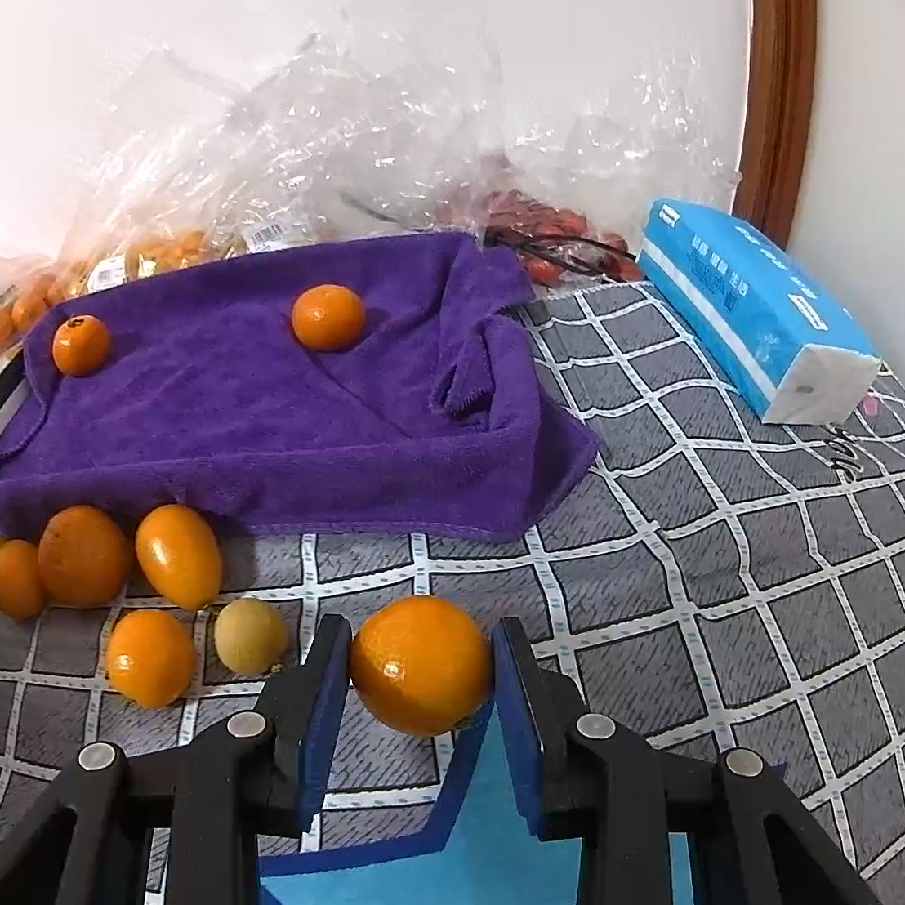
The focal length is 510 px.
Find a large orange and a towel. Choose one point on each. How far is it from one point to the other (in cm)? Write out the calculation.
Large orange: pixel (418, 660), depth ≈ 10.5 cm
Towel: pixel (413, 424), depth ≈ 22.3 cm
Difference in the image plane ≈ 6.9 cm
Depth difference = 22.3 - 10.5 = 11.8 cm
Total distance = √(difference in the image plane² + depth difference²) = √(6.9² + 11.8²) = 13.7 cm
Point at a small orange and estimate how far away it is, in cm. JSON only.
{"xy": [327, 317], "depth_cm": 25.0}
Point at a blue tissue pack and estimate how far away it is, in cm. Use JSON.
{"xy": [781, 339], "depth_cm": 18.3}
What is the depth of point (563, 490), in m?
0.191
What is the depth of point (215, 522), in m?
0.186
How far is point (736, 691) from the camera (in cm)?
13.1
